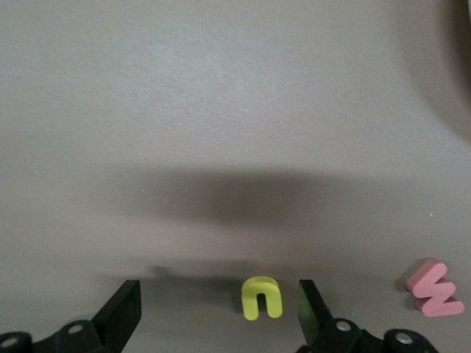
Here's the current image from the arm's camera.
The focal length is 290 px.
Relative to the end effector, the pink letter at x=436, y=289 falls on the right.
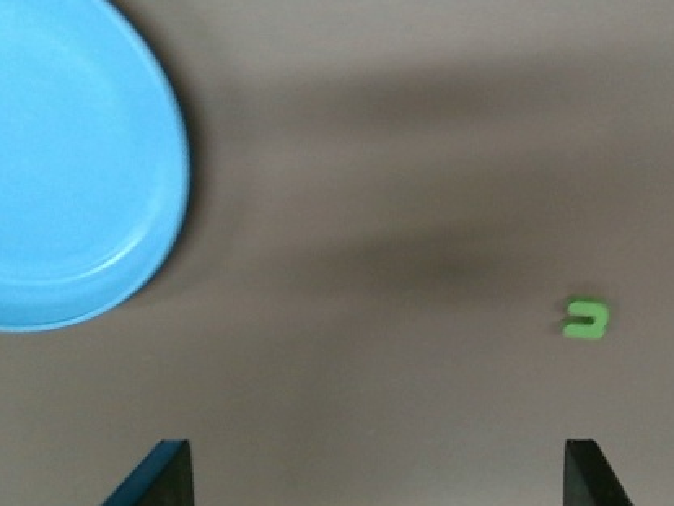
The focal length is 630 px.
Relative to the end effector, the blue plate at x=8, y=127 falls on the left.
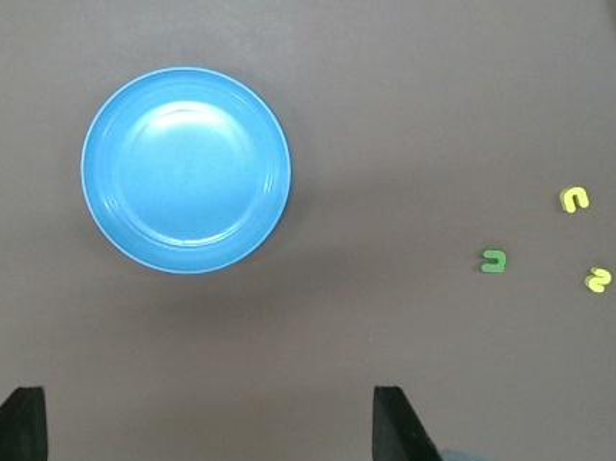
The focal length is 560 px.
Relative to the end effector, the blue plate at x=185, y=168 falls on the left.
